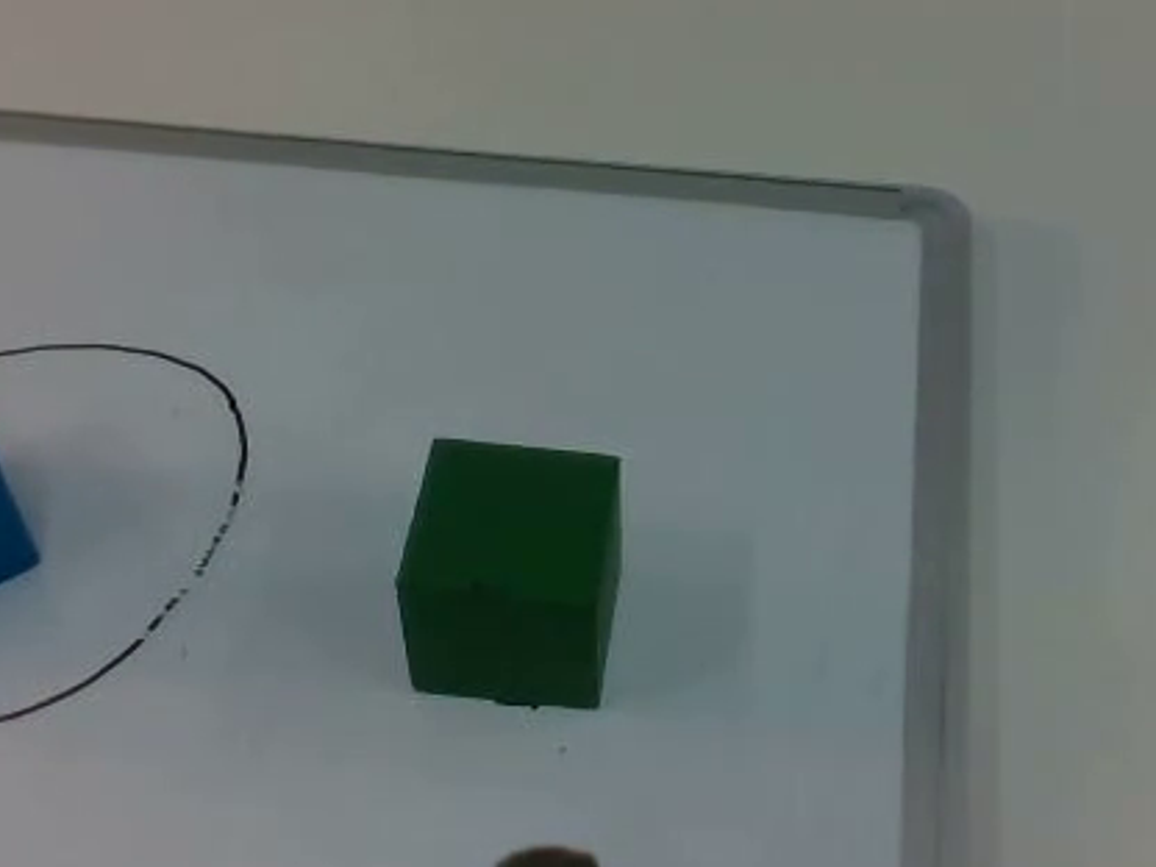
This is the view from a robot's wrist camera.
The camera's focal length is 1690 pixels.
How far should the jaws open to grab the green cube? No need to be exact.
Around 5cm

What distance separates the green cube from the camera? No need to be exact.
Around 42cm

